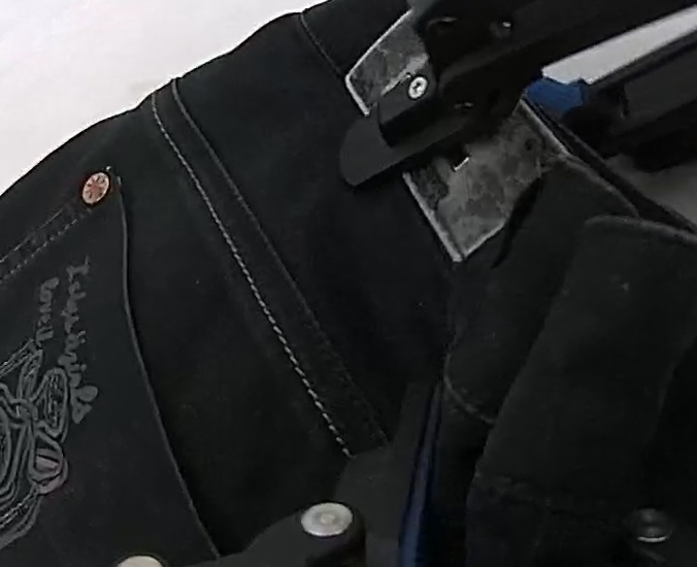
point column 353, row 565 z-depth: 0.074 metres
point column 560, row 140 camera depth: 0.140 metres
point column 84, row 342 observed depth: 0.165 metres
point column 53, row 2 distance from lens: 0.449 metres
